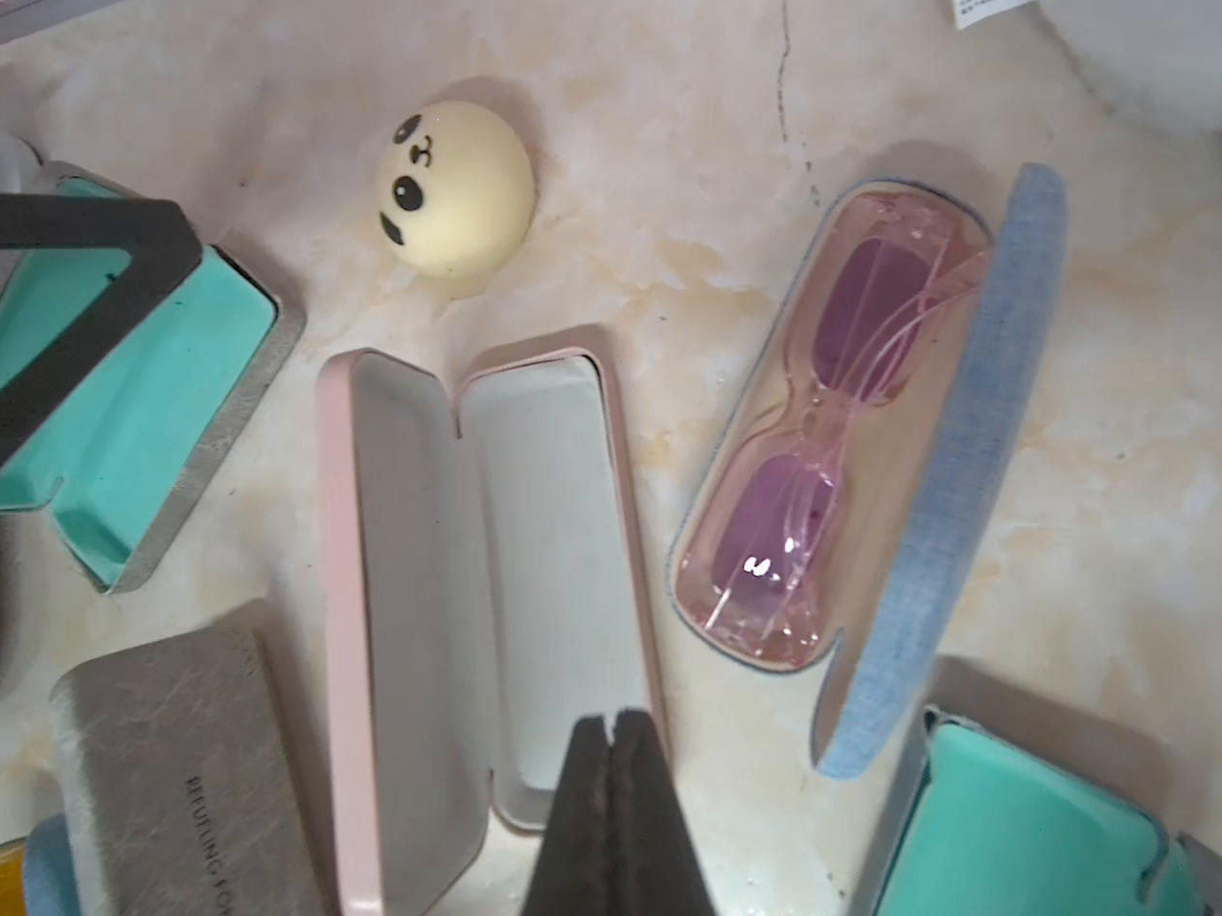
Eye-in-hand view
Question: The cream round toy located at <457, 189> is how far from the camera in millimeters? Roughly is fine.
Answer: 261 mm

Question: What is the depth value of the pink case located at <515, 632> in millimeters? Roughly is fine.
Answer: 265 mm

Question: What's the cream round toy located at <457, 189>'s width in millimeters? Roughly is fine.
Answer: 65 mm

